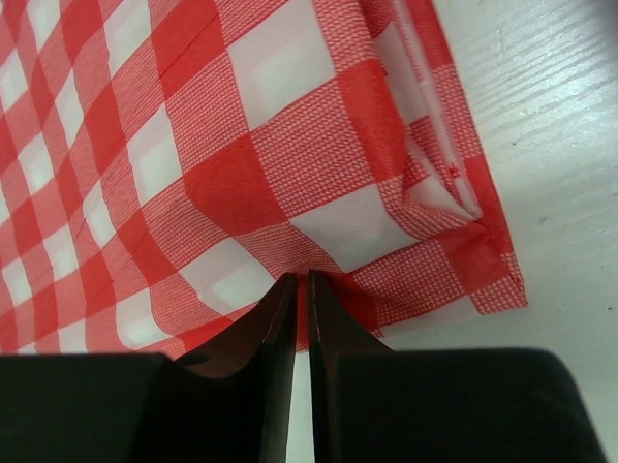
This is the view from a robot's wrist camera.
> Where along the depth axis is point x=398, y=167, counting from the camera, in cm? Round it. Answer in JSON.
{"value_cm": 10}
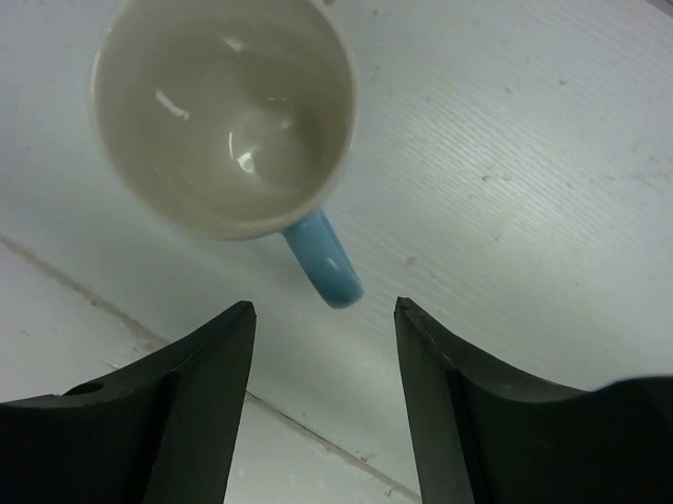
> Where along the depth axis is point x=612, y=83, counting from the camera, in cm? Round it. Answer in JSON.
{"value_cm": 21}
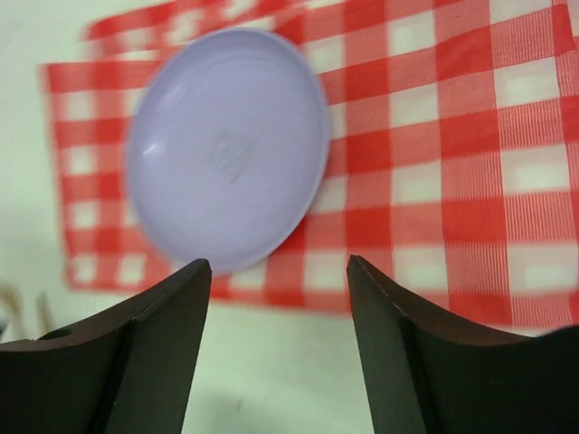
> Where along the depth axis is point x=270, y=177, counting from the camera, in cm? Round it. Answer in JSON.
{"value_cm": 29}
